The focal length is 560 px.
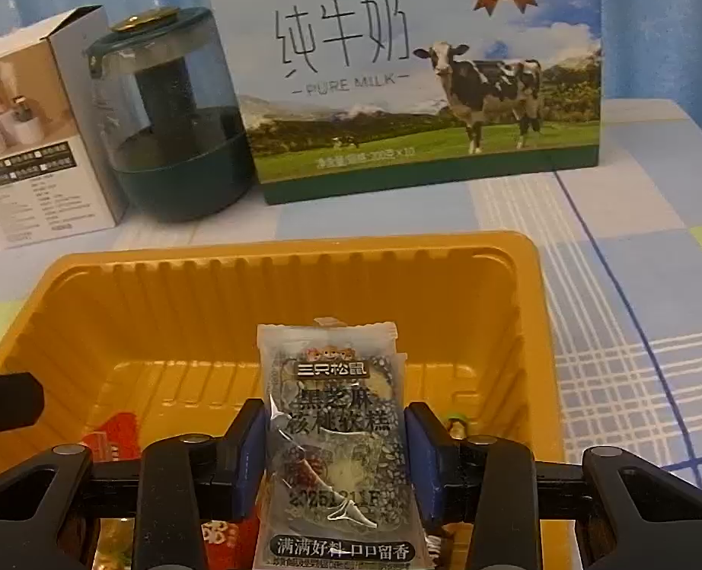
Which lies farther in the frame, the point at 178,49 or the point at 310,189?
the point at 310,189

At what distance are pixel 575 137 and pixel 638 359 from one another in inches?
8.00

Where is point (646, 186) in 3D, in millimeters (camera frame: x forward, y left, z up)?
(391, -226, 75)

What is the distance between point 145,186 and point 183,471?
38.2cm

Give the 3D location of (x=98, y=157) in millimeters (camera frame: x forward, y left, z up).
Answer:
(449, 217, 110)

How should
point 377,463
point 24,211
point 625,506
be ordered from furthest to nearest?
1. point 24,211
2. point 377,463
3. point 625,506

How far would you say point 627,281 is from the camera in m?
0.32

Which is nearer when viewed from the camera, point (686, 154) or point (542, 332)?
point (542, 332)

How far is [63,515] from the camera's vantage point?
0.07m

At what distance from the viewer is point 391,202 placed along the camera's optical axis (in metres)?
0.43

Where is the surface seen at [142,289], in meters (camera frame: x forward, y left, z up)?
(0.302, 0.115, -0.003)

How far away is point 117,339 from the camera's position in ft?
1.06

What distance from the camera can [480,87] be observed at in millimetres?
388

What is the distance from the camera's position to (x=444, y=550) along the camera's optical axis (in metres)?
0.19

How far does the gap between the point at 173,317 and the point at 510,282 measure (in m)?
0.18

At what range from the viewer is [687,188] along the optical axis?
380 millimetres

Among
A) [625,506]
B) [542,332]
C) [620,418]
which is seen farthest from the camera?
[620,418]

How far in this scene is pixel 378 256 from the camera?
0.878 ft

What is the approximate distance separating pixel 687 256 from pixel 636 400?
0.13 meters

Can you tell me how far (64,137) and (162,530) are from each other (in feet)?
1.44

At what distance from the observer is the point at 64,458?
0.276 feet

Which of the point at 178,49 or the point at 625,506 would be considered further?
the point at 178,49

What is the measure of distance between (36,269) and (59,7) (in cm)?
53.1
